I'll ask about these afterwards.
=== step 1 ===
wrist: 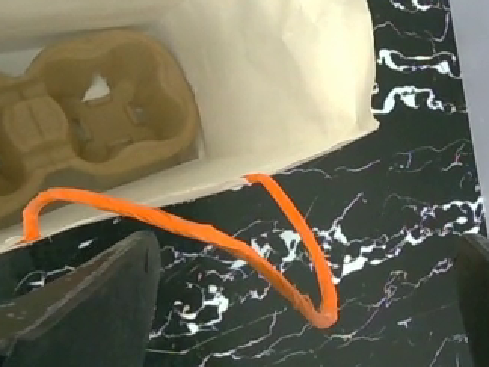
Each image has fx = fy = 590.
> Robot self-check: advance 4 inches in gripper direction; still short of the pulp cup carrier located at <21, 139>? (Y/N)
Y
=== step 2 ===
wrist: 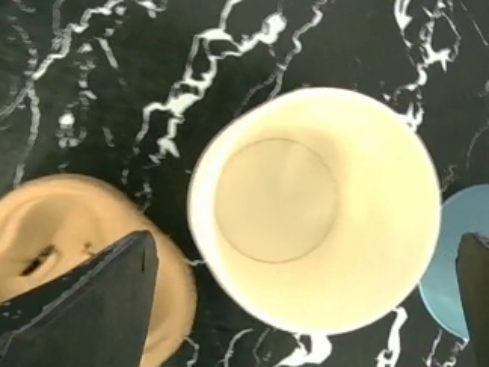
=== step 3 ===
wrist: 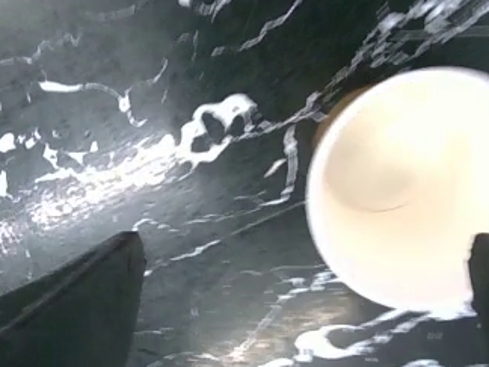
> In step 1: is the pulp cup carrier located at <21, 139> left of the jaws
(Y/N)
Y
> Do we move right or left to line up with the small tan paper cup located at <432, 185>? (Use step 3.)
From what I can see, right.
